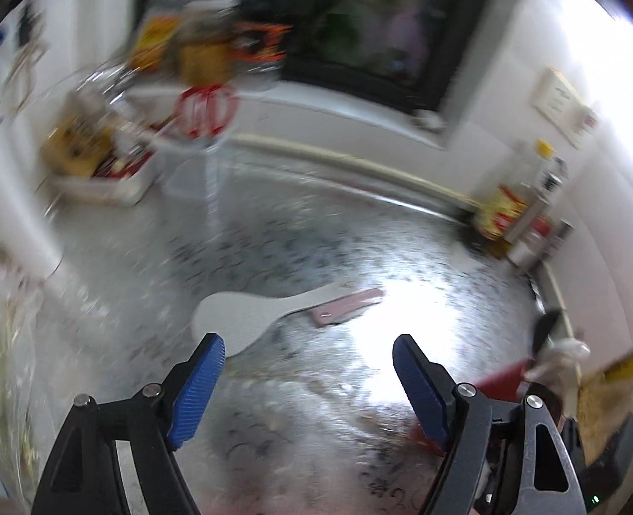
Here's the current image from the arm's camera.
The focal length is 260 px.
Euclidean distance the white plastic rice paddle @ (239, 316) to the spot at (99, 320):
16.9 cm
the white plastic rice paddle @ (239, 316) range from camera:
27.0 cm
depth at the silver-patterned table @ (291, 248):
34.2 cm
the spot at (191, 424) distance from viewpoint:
6.9 cm
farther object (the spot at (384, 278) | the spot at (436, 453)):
The spot at (384, 278)
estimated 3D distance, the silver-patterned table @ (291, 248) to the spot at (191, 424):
28.1 cm
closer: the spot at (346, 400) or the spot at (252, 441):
The spot at (252, 441)
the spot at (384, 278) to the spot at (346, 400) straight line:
17.1 cm
